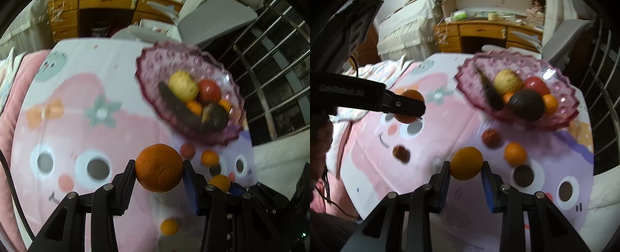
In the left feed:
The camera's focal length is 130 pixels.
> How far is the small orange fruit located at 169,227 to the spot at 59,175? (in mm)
They're about 213 mm apart.
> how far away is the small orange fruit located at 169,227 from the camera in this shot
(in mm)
Depth: 165 mm.
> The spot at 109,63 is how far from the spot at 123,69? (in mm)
They're about 44 mm apart.
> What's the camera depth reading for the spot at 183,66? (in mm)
It's about 312 mm away.
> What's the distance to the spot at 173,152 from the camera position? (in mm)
It's about 110 mm away.
